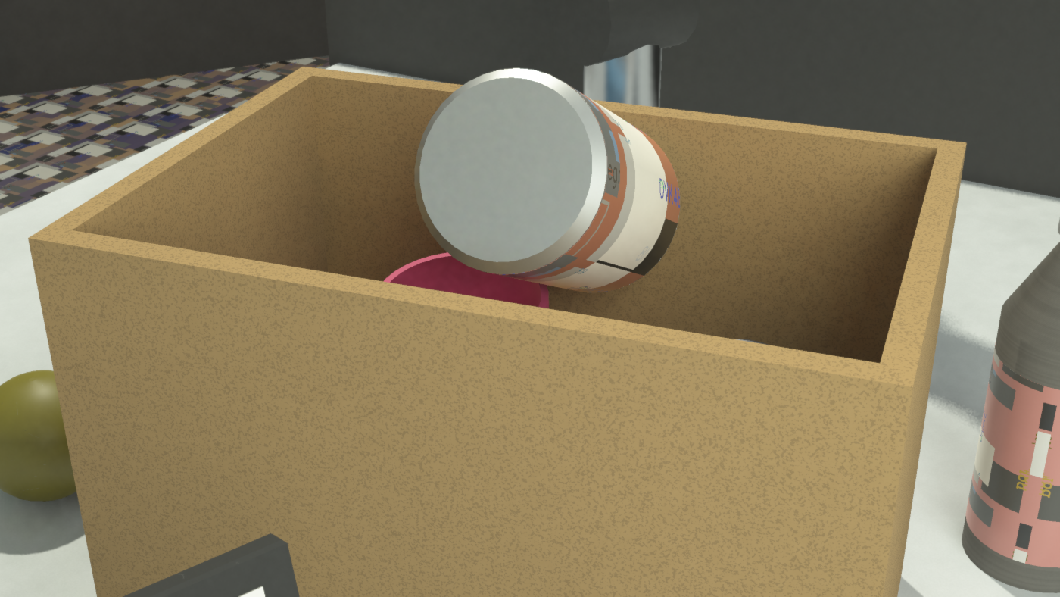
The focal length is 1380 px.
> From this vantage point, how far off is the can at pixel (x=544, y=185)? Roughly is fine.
It's roughly 0.48 m from the lens.
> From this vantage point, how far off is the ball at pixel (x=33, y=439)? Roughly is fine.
It's roughly 0.67 m from the lens.
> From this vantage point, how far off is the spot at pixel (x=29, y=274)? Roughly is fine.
It's roughly 0.95 m from the lens.
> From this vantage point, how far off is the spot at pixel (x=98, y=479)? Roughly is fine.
It's roughly 0.52 m from the lens.
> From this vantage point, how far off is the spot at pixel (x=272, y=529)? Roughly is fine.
It's roughly 0.50 m from the lens.
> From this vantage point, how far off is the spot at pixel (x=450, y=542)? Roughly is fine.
It's roughly 0.47 m from the lens.
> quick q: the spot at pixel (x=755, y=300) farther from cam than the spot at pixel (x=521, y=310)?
yes
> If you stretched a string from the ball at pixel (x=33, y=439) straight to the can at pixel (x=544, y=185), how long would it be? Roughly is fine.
Approximately 0.33 m.
